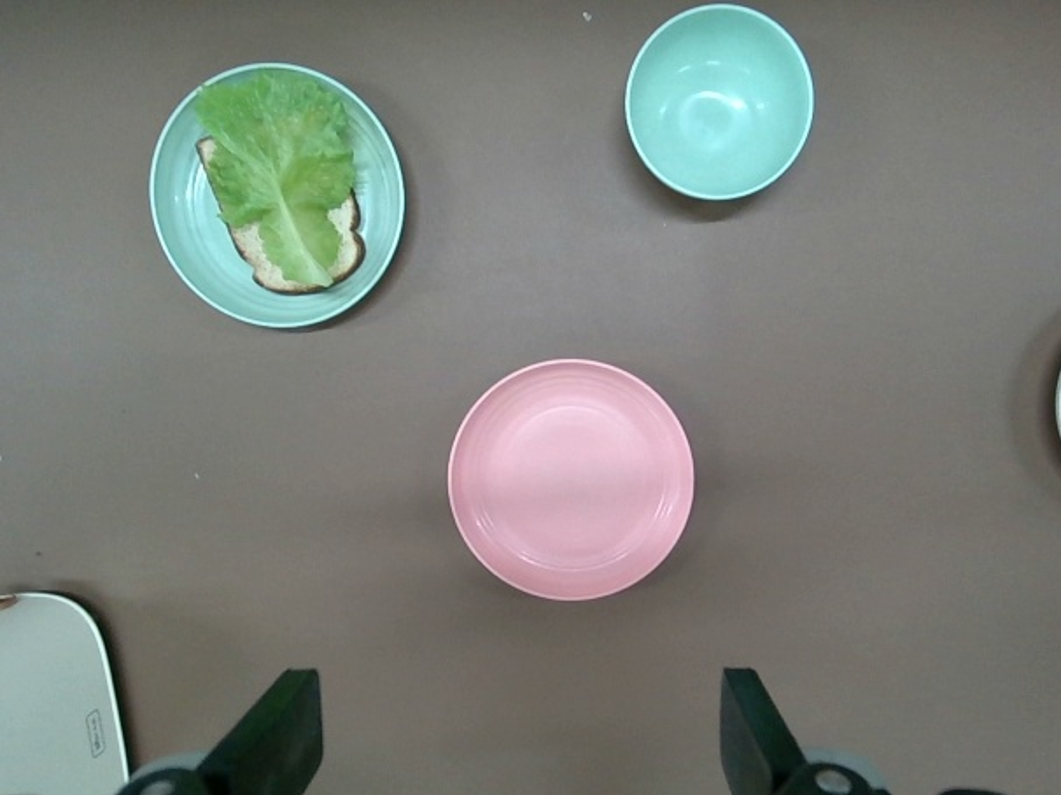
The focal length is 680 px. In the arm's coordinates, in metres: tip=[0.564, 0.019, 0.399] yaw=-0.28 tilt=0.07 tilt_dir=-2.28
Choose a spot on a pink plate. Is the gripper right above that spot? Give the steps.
Pink plate: pixel (569, 471)
Spot straight below the gripper: (567, 430)
Offset right in the picture ≈ 0.002 m
Offset up in the picture ≈ -0.035 m
Picture right, in the arm's axes = (cos(yaw), sin(yaw)) = (cos(-0.28), sin(-0.28)) = (0.961, -0.276)
Picture up, in the arm's axes = (-sin(yaw), cos(yaw)) = (0.276, 0.961)
Move = offset right * picture right + offset up * picture up = 0.002 * (0.961, -0.276) + (-0.035) * (0.276, 0.961) = (-0.008, -0.034) m
New position = tip + move = (0.564, 0.019) + (-0.008, -0.034) = (0.556, -0.015) m
Length of the move = sqrt((-0.008)^2 + (-0.034)^2) = 0.035 m
Lined up (within 0.02 m)? 0.035 >= 0.02, so no
